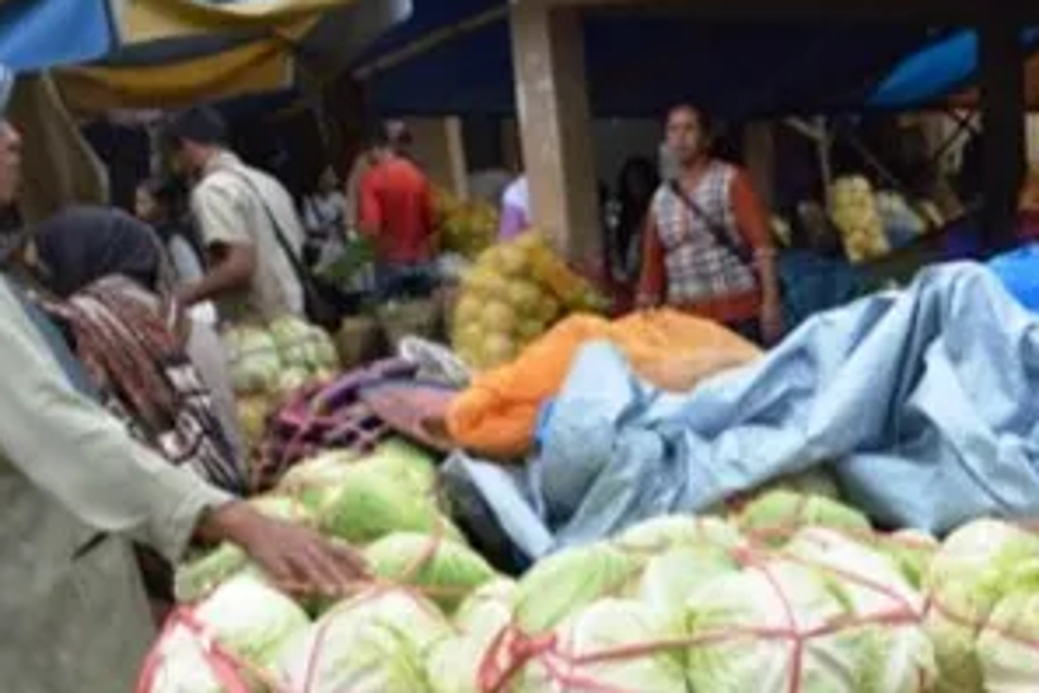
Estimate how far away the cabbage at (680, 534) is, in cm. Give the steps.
Endpoints: (613, 539), (738, 530)
Actual span: about 19.3 cm
Span in the image = sqrt((738 - 613)^2 + (539 - 530)^2) = 125 px
Focal length: about 1700 px
Depth = focal length * actual span / span in the image = 1700 * 19.3 / 125 = 262.5 cm
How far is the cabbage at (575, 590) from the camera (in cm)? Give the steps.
Endpoints: (513, 620), (635, 557)
Actual span: about 19.2 cm
Span in the image = sqrt((635 - 513)^2 + (620 - 557)^2) = 137 px
Depth = focal length * actual span / span in the image = 1700 * 19.2 / 137 = 238.2 cm
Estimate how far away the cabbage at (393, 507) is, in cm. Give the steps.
Endpoints: (317, 514), (435, 502)
Actual span: about 21.6 cm
Span in the image = sqrt((435 - 317)^2 + (514 - 502)^2) = 119 px
Depth = focal length * actual span / span in the image = 1700 * 21.6 / 119 = 308.6 cm
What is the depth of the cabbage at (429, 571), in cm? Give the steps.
Endpoints: (371, 542), (479, 586)
Actual span: about 19.4 cm
Span in the image = sqrt((479 - 371)^2 + (586 - 542)^2) = 117 px
Depth = focal length * actual span / span in the image = 1700 * 19.4 / 117 = 281.9 cm
